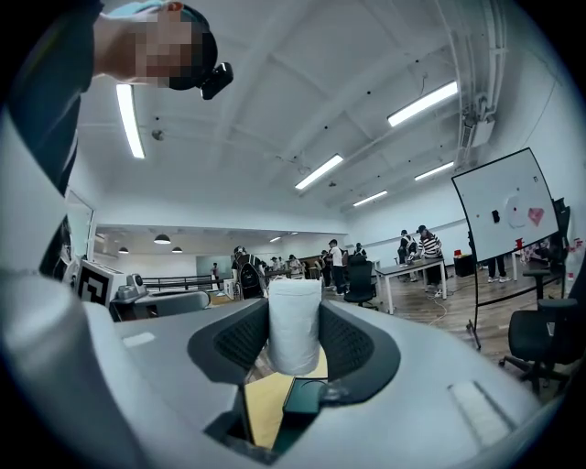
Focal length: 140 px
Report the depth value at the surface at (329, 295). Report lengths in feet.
12.7
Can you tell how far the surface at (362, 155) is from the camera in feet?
9.1
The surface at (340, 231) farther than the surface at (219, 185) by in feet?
7.6
